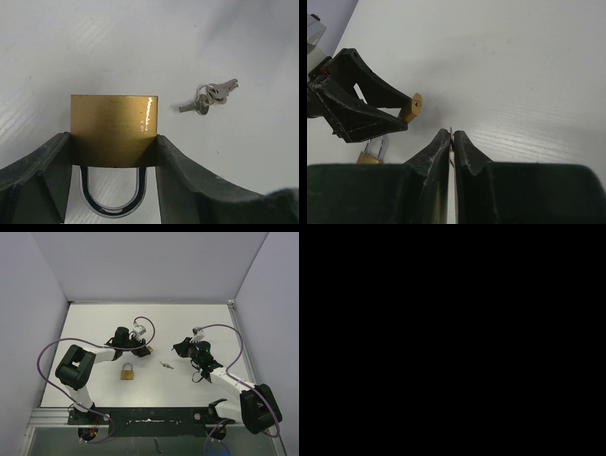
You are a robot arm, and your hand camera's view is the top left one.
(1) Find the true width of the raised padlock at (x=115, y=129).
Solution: 4.6 centimeters
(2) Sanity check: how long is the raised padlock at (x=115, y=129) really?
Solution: 7.1 centimeters
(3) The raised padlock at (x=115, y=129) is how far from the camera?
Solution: 13.8 centimeters
